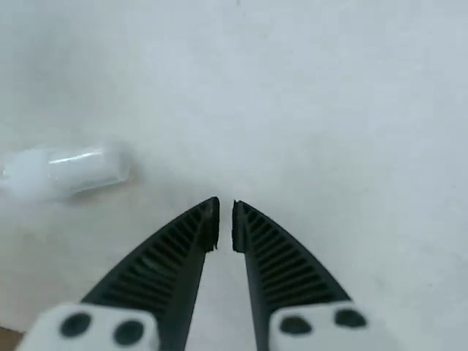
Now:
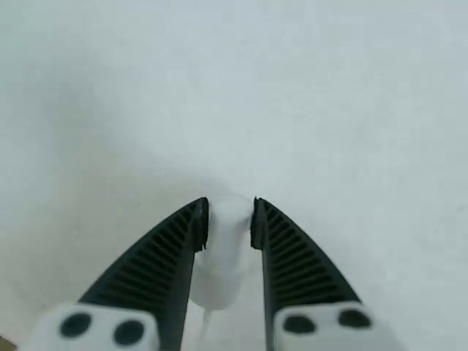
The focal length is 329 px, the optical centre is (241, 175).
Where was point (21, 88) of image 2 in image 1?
out of view
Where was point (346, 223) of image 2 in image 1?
[131, 56]
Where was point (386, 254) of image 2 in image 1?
[194, 91]
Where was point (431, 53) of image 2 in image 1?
out of view
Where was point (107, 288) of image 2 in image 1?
on the gripper
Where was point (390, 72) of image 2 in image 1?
out of view
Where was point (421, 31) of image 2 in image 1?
out of view
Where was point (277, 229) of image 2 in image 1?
on the gripper
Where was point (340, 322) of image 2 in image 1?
on the gripper
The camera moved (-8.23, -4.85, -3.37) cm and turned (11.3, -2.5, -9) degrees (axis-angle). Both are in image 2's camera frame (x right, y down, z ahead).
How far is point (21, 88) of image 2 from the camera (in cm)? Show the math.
In image 1: out of view, so can't triangulate
Estimated depth ≈ 16.4 cm
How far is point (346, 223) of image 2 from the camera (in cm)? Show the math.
In image 1: (131, 56)
Lens distortion: small
Corrected for the turn = (131, 56) rotated by (-11.3, 2.5, 9) degrees = (166, 113)
Parallax in x = 166 - 346 = -180 px
Pixels from centre = 166 - 241 = -75 px
Depth = (focal length × move right - pixels from centre × move ahead) / parallax = (329 × (-8.23) - (-75) × (-3.37)) / (-180) = (-2707.67 - 252.75) / (-180) = -2960.42 / (-180) = 16.4 cm
